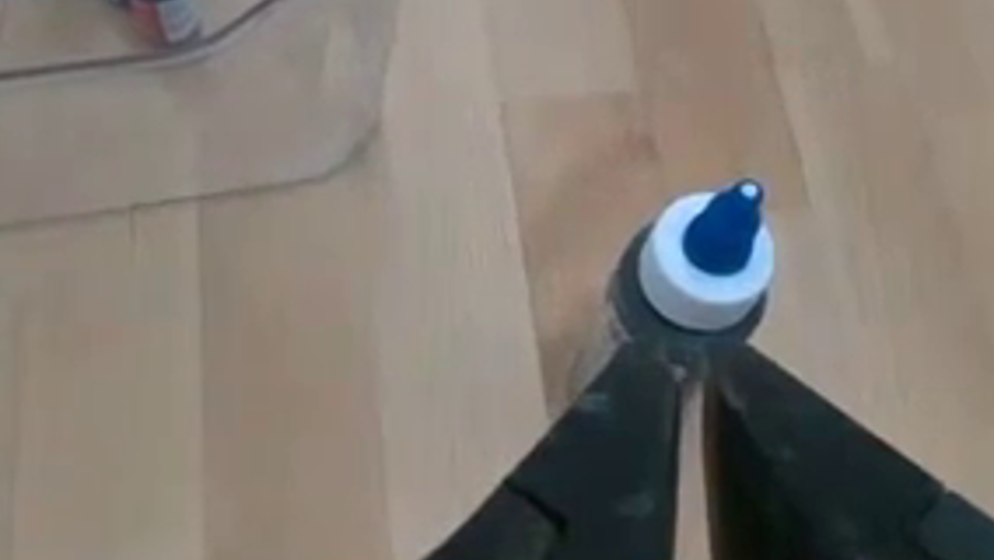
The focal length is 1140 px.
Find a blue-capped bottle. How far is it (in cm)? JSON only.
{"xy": [691, 281], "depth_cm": 23.6}
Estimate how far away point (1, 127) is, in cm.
26.3
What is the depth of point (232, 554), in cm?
27.9
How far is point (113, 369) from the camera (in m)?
0.30
